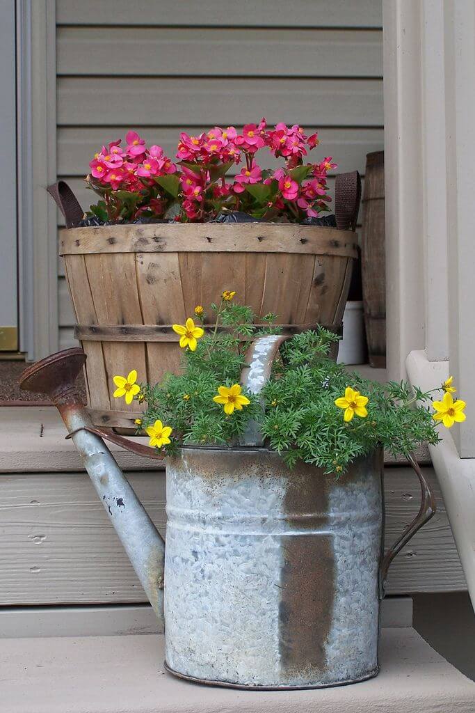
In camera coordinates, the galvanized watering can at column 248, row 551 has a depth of 118 centimeters.
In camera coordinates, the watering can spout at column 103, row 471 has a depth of 129 centimeters.
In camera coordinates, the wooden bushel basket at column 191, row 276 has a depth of 142 centimeters.
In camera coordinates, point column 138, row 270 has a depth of 142 centimeters.
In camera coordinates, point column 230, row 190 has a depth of 150 centimeters.
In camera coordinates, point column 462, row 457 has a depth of 126 centimeters.
